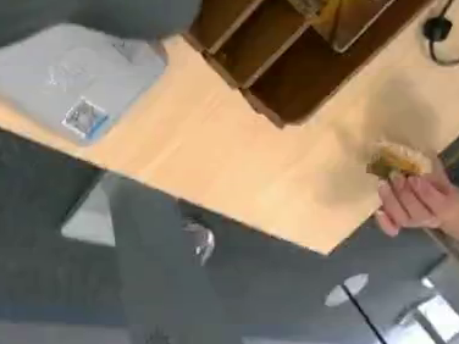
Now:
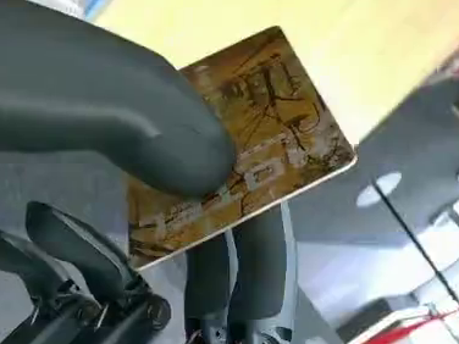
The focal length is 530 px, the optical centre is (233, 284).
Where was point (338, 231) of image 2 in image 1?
[308, 330]
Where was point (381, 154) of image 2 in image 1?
[348, 257]
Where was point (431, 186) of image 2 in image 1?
[396, 288]
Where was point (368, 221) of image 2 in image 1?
[336, 320]
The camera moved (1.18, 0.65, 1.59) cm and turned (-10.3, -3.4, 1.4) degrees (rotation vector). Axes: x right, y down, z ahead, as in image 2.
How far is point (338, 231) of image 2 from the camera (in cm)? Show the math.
In image 1: (308, 330)
Lens distortion: small
Without the rotation = (308, 330) rotated by (10.3, 3.4, -1.4) degrees = (340, 232)
Disparity in x = 340 - 338 = 2 px, too small to triangulate
Depth ≈ 309.9 cm
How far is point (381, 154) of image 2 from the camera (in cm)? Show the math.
In image 1: (348, 257)
Lens distortion: small
Without the rotation = (348, 257) rotated by (10.3, 3.4, -1.4) degrees = (383, 155)
Disparity in x = 383 - 381 = 2 px, too small to triangulate
Depth ≈ 251.8 cm
